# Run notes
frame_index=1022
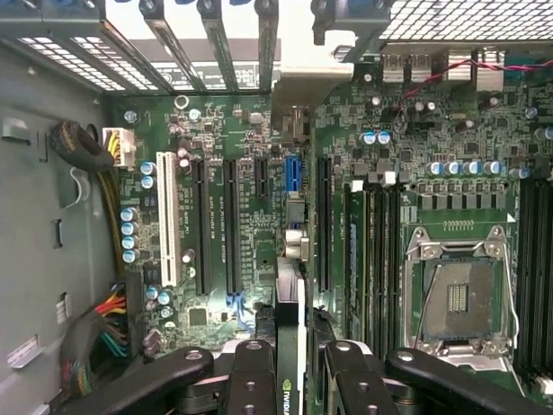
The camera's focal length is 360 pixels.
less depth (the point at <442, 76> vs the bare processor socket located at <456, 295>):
The point at <442, 76>
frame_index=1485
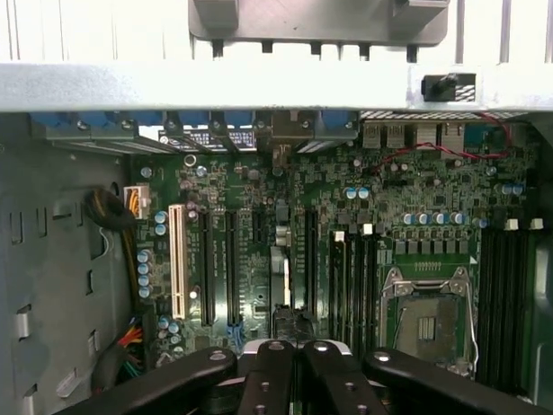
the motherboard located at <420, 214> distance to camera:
0.276 metres
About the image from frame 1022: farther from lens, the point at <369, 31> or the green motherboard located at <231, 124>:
The green motherboard located at <231, 124>
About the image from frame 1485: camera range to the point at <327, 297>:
0.281 metres
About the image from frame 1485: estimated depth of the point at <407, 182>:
0.270 metres
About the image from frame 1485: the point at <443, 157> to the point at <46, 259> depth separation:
0.078 metres
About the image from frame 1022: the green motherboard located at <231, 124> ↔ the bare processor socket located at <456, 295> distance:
0.196 metres
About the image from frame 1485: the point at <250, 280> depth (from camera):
0.279 metres
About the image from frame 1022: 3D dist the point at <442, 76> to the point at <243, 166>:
0.136 metres
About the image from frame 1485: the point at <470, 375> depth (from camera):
0.291 metres
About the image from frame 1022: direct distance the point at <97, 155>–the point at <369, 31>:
0.144 metres
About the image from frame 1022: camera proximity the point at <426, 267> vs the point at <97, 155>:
The point at <97, 155>
